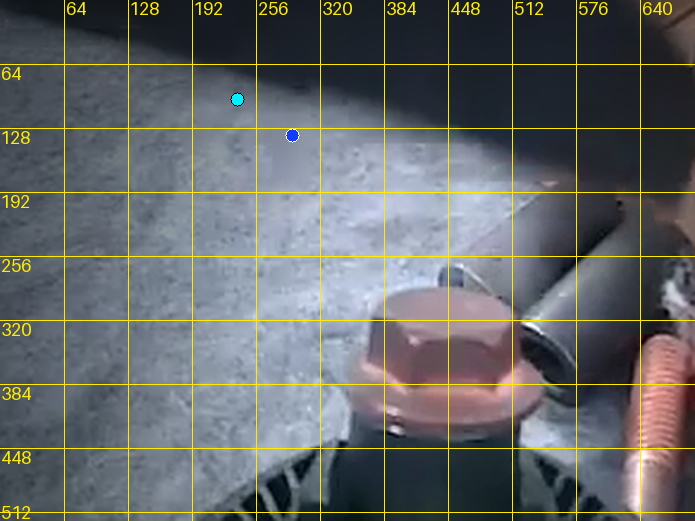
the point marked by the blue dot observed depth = 26.2 centimetres.
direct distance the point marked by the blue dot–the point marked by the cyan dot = 2.6 centimetres.
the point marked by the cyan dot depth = 28.1 centimetres.
